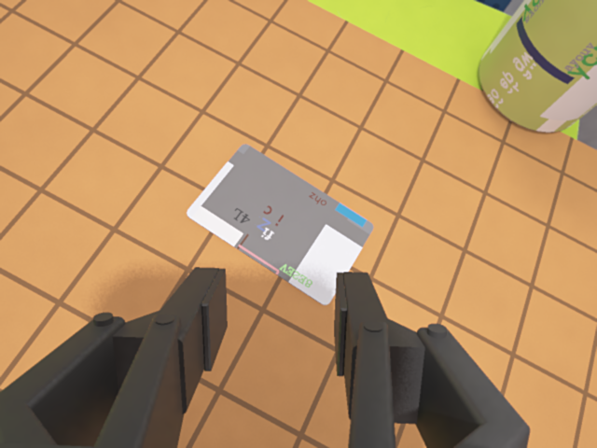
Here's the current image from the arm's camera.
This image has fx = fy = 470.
The camera depth at the point at (305, 396) is 216 mm.
The estimated depth of the card at (282, 222) from the camera is 246 mm.
The camera is separated from the can at (544, 64) by 258 mm.
From the point at (305, 396) to the card at (282, 222) it is 86 mm.
The camera sees the point at (42, 382) at a depth of 91 mm.
In this image, the depth of the point at (386, 85) is roughly 295 mm.
The point at (393, 217) lies at roughly 260 mm from the camera.
